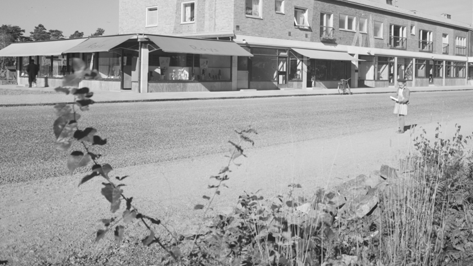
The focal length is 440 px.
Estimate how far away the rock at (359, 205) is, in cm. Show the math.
Edges: (344, 216), (378, 195)
True size ≈ 34.0 cm
Apparent size = √((378 - 344)² + (216 - 195)²) = 40 px
Distance from the camera = focal length · true size / apparent size = 440 · 34.0 / 40 = 374.0 cm
